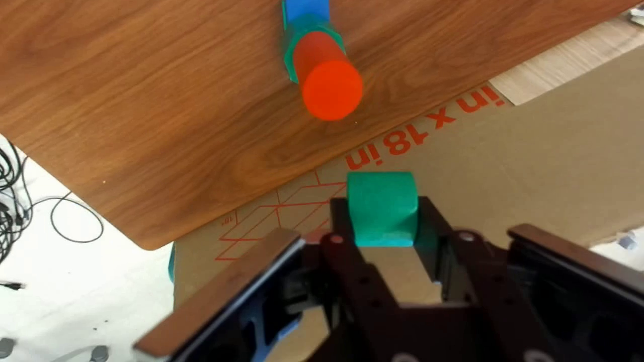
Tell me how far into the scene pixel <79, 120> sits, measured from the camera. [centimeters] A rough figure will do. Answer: 32 centimeters
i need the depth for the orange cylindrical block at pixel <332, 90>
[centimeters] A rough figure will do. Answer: 18 centimeters
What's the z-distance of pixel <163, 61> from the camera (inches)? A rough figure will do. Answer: 12 inches
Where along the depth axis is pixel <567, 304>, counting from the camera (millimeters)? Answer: 107 millimeters
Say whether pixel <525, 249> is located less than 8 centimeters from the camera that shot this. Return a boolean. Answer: False
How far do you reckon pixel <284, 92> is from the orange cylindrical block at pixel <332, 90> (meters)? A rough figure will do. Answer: 0.15 meters
